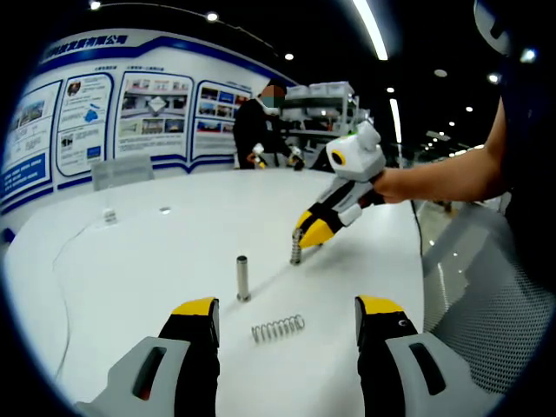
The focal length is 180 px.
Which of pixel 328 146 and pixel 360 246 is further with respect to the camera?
pixel 360 246

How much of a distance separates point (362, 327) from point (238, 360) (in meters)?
0.12

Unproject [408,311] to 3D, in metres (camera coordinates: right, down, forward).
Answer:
(0.168, 0.131, 0.178)

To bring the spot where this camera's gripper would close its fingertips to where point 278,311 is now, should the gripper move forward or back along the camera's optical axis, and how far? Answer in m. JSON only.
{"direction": "forward", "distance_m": 0.072}

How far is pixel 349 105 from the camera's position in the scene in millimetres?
2357

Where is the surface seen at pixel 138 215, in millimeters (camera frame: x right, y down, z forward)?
(-391, 3, 385)

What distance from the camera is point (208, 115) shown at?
6.887ft

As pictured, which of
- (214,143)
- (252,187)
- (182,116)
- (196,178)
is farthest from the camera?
(214,143)

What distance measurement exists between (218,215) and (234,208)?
0.228ft

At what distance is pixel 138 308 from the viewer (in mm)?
143

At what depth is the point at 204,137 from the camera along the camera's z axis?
7.219 ft

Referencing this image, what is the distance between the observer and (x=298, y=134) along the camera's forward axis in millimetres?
2584

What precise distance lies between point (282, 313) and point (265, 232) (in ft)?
0.70

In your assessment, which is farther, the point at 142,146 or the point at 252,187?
the point at 142,146

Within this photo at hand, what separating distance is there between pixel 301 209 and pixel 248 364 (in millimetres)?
464

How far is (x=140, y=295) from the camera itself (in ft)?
0.53

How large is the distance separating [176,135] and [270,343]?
7.949ft

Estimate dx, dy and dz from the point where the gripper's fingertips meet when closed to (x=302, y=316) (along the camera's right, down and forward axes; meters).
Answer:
(0.018, 0.056, 0.067)

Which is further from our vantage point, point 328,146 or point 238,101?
point 238,101

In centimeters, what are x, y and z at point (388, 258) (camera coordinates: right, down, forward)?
(20.6, 8.7, 31.1)

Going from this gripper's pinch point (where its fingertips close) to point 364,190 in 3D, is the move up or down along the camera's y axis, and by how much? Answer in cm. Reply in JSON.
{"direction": "up", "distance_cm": 9.0}

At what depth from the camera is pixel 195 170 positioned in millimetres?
2260

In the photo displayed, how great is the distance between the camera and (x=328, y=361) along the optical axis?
0.13 metres

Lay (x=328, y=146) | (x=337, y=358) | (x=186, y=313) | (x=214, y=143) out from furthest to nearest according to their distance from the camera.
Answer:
(x=214, y=143)
(x=328, y=146)
(x=337, y=358)
(x=186, y=313)

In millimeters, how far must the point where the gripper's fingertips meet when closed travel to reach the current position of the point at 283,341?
74

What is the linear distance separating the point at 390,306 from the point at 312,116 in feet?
11.07

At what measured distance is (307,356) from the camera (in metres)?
0.13
